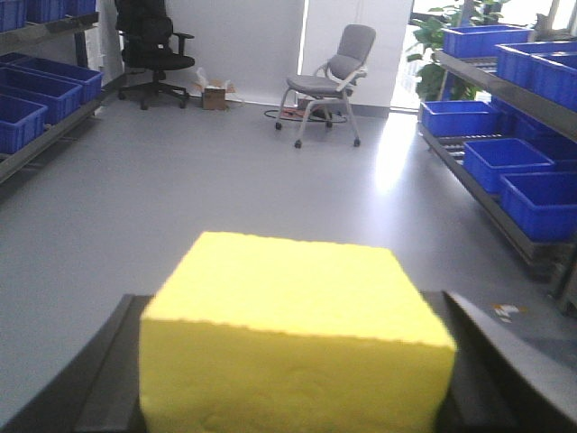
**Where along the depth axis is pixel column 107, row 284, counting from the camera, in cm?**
166.3 centimetres.

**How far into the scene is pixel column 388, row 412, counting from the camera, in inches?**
3.0 inches.

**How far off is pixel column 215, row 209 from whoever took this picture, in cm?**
227.1 centimetres.

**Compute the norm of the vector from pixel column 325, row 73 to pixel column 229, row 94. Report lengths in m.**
1.010 metres.

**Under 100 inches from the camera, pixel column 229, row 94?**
No.

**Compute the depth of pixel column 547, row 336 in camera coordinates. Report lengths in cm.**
162.0 centimetres.

